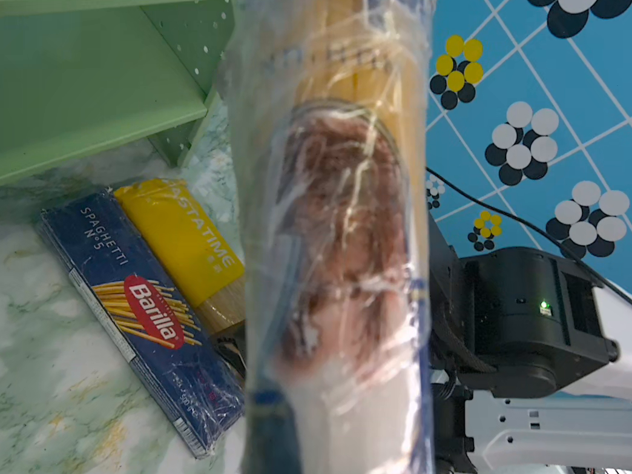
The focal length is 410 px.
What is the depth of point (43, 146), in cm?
32.2
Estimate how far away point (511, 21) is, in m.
0.557
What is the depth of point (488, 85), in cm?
60.3
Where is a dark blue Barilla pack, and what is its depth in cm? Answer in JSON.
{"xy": [126, 286], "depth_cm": 39.4}
